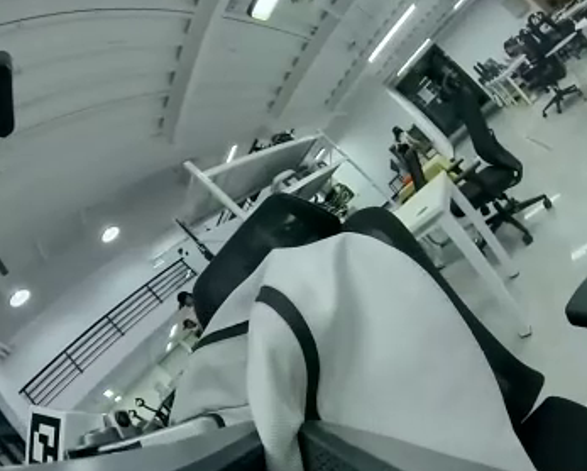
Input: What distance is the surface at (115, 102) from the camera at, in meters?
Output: The depth is 1.84 meters.
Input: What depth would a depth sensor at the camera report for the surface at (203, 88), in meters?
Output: 2.61 meters, roughly.
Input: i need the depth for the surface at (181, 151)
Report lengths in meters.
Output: The surface at (181, 151) sits about 2.78 meters away.
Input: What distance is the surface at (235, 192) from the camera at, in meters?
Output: I'd say 2.42 meters.
